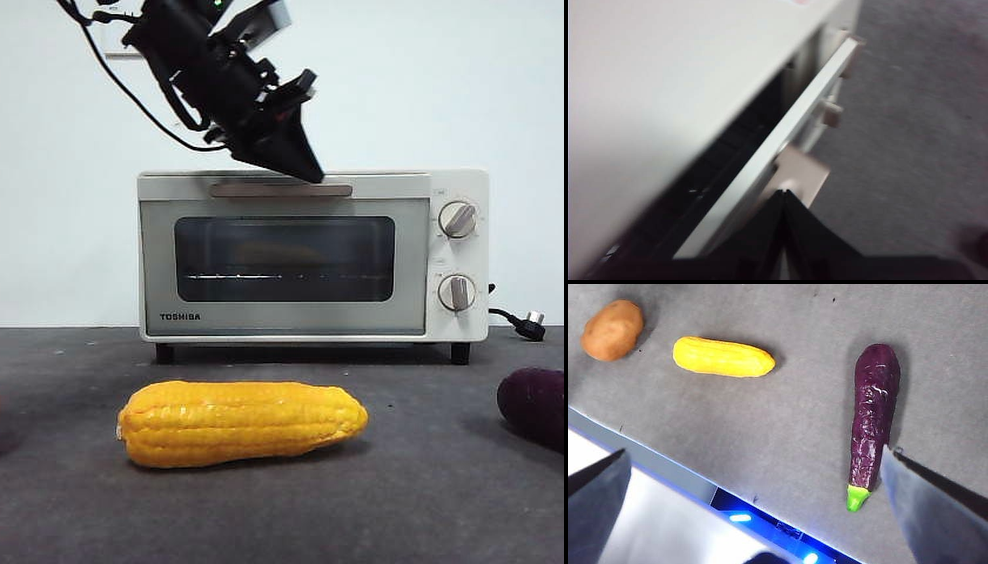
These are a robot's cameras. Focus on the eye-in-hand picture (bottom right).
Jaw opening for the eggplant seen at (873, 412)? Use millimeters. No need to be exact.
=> approx. 36 millimeters
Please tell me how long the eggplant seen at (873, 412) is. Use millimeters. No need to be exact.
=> approx. 152 millimeters
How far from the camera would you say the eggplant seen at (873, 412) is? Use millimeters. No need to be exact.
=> approx. 351 millimeters
